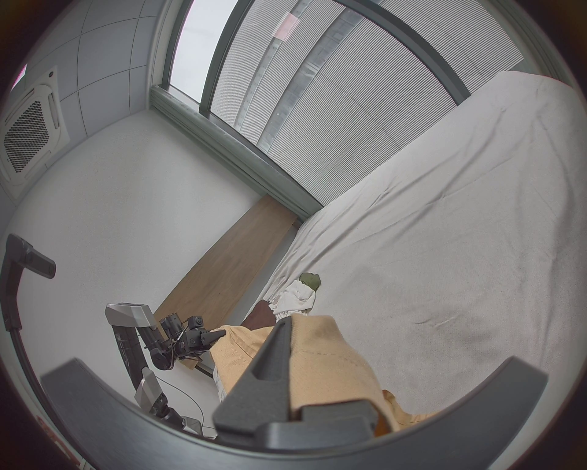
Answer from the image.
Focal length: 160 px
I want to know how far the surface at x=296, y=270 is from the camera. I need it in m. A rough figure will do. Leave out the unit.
0.83
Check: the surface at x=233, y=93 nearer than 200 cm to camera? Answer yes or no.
yes
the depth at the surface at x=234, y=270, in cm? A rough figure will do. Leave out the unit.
108
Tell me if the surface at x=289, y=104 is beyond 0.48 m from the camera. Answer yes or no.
yes
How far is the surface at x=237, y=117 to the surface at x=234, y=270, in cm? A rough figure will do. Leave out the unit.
138
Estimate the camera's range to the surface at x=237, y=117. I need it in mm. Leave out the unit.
1245
